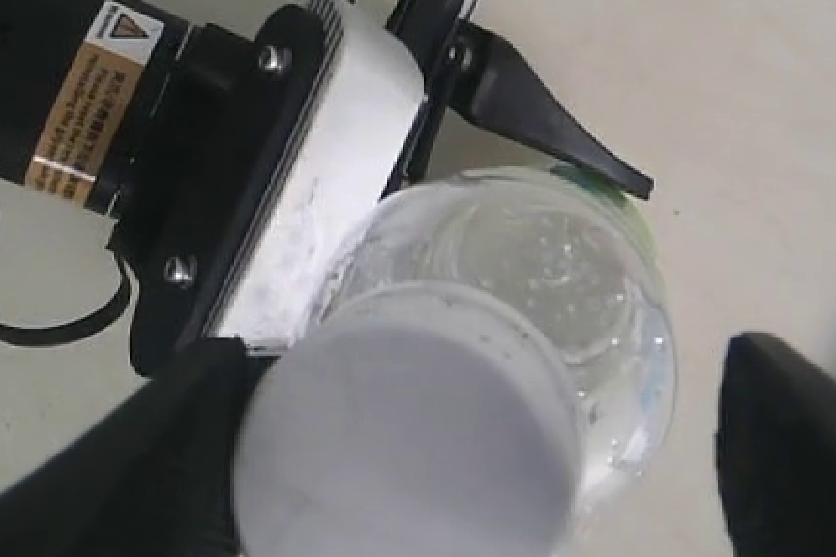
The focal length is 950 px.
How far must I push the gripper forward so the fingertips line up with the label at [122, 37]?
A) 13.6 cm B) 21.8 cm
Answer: A
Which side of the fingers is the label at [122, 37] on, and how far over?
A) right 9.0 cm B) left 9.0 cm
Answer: B
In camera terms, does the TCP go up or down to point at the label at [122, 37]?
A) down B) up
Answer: B
